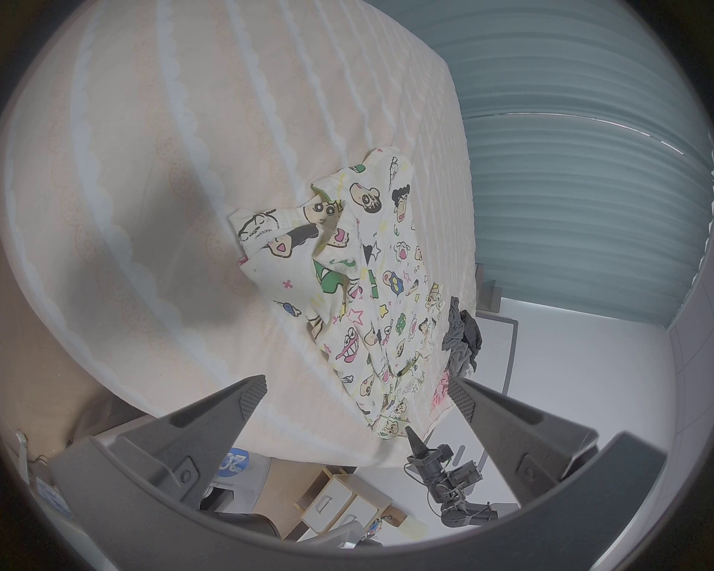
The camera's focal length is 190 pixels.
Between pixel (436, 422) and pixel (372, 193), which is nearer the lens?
pixel (372, 193)
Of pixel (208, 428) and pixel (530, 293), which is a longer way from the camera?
pixel (530, 293)
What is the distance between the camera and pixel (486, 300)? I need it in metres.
1.732 m
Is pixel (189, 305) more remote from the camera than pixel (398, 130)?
no
